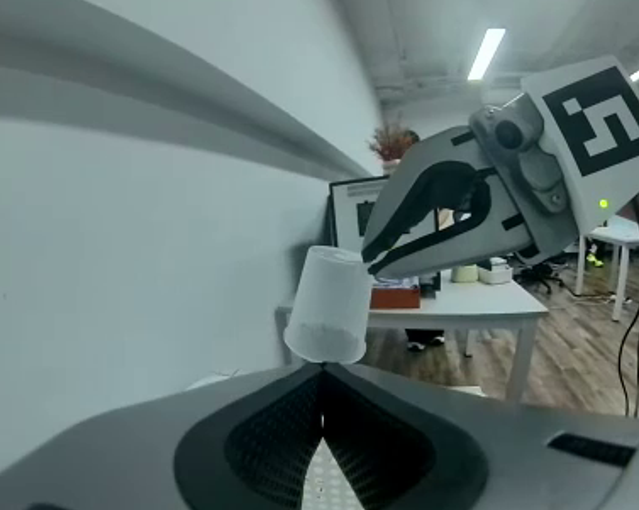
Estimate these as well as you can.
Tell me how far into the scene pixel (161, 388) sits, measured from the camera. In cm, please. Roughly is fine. Pixel (161, 388) sits about 53 centimeters away.
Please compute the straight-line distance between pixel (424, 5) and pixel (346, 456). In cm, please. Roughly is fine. approx 321 centimeters
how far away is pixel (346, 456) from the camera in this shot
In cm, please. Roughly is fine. Approximately 9 centimeters.
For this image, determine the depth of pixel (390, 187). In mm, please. Maybe 171 millimeters.
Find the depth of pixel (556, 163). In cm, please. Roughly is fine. About 11 centimeters.
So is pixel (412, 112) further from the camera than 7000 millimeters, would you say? no
